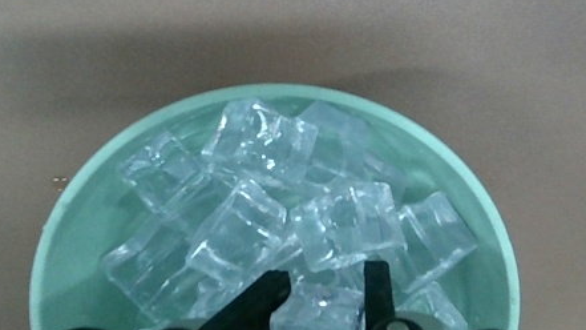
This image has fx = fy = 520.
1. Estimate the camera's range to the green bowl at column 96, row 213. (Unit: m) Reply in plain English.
Relative to the camera, the green bowl at column 96, row 213 sits at a depth of 0.147 metres.
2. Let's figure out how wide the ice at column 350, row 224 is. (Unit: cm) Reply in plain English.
The ice at column 350, row 224 is roughly 3.2 centimetres across.
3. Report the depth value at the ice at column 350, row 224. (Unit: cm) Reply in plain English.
The range from the camera to the ice at column 350, row 224 is 16.2 centimetres.
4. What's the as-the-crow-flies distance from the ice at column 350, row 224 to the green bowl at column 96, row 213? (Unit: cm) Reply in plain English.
The estimated distance from the green bowl at column 96, row 213 to the ice at column 350, row 224 is 7.5 centimetres.
